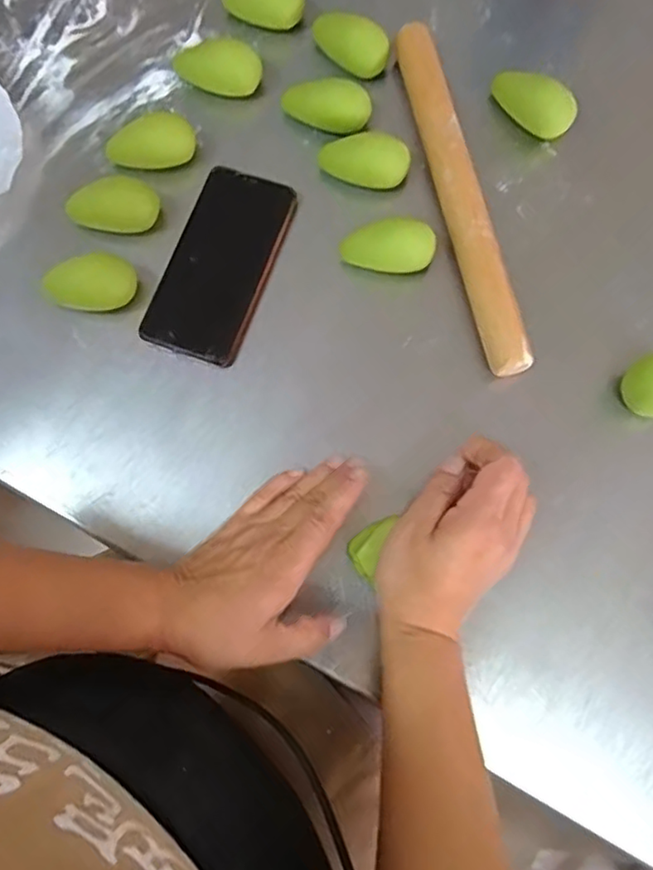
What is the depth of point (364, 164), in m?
0.477
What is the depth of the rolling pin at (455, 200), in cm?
47.7
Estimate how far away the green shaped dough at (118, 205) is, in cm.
47.8
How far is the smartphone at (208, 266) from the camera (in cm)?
48.0
